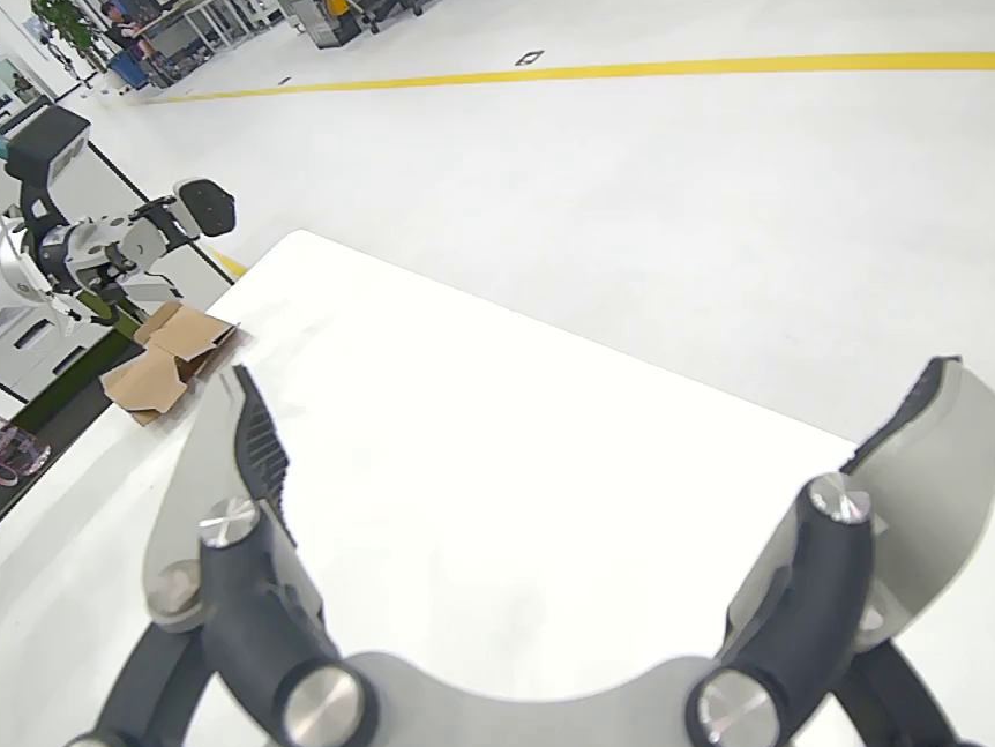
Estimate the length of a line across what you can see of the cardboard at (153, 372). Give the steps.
True span ≈ 13.5 cm
Endpoints: (124, 409), (202, 312)
Span in the image = √((202 - 124)² + (409 - 312)²) = 124 px
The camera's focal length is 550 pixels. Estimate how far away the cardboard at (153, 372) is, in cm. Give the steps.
Distance from the camera = focal length · true span / span in the image = 550 · 13.5 / 124 = 59.9 cm
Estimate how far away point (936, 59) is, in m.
1.552
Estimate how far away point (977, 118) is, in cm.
133.7
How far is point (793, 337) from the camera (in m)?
1.118
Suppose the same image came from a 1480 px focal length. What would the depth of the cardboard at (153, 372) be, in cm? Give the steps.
Distance from the camera = focal length · true span / span in the image = 1480 · 13.5 / 124 = 161.1 cm
